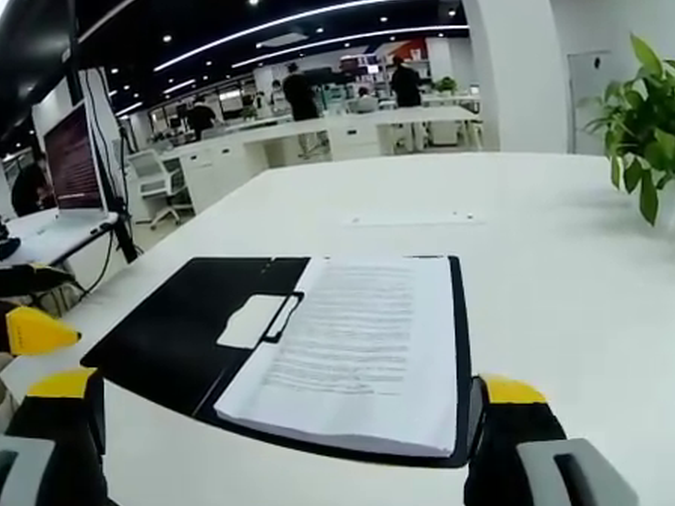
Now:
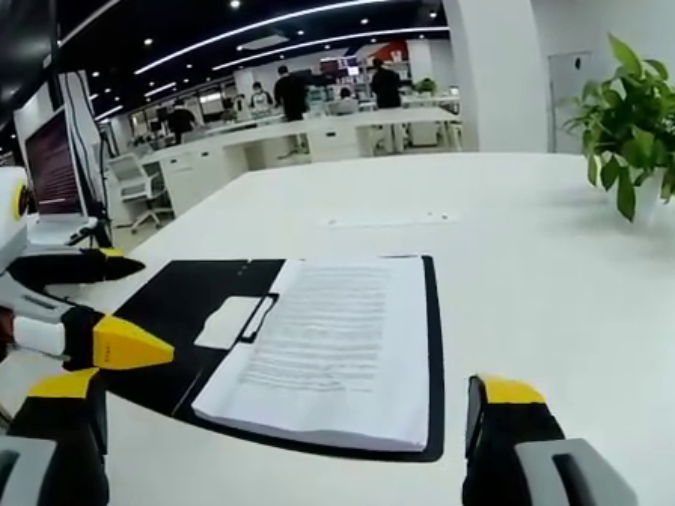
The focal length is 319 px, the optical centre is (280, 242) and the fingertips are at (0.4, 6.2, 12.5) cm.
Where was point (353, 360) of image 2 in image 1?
[380, 362]
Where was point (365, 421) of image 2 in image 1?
[392, 425]
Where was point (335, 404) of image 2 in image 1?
[362, 407]
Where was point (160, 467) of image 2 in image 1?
[179, 469]
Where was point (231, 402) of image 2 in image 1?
[254, 404]
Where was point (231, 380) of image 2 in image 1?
[254, 381]
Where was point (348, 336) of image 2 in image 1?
[375, 337]
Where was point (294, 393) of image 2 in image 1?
[319, 395]
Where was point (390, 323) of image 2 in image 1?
[418, 324]
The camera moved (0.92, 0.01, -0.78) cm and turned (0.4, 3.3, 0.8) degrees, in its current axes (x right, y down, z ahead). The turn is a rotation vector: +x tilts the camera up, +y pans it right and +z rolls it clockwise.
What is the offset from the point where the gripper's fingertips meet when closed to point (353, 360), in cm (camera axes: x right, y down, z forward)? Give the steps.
In image 1: (380, 362)
Lens distortion: too large to triangulate
Depth by eye ≈ 29.0 cm
Right of the camera ≈ 7.1 cm
Down from the camera ≈ 11.5 cm
Offset = (right, down, depth) - fingertips = (7.1, 11.5, 29.0) - (0.4, 6.2, 12.5) = (6.7, 5.3, 16.5) cm
Would the fingertips close on that exact spot? no
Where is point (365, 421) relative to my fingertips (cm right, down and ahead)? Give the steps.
In image 1: (392, 425)
Lens distortion: too large to triangulate
Depth by eye ≈ 22.3 cm
Right of the camera ≈ 6.9 cm
Down from the camera ≈ 14.5 cm
Offset = (right, down, depth) - fingertips = (6.9, 14.5, 22.3) - (0.4, 6.2, 12.5) = (6.5, 8.3, 9.8) cm
Would the fingertips close on that exact spot? no
